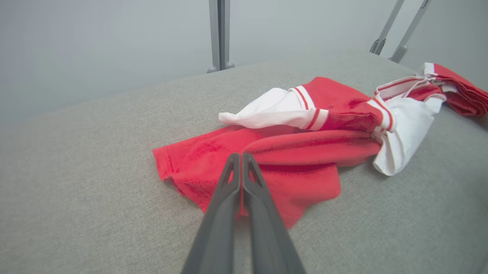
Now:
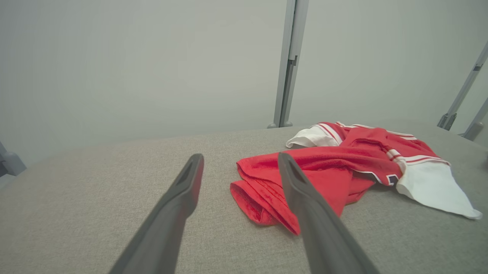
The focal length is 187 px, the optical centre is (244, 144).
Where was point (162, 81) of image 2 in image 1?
[45, 25]
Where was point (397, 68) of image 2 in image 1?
out of view
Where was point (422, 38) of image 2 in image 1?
out of view
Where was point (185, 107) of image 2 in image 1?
[91, 58]
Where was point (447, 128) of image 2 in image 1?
[378, 53]
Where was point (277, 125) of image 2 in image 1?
[218, 67]
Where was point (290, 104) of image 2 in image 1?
[228, 41]
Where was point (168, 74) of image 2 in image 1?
[50, 13]
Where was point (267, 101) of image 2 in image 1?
[200, 38]
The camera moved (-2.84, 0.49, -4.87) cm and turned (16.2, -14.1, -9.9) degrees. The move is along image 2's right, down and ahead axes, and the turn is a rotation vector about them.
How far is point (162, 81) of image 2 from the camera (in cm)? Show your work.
In image 1: (45, 25)
Lens distortion: too large to triangulate
Depth by eye ≈ 60.5 cm
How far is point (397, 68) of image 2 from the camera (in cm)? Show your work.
In image 1: out of view, so can't triangulate
Depth by eye ≈ 77.1 cm
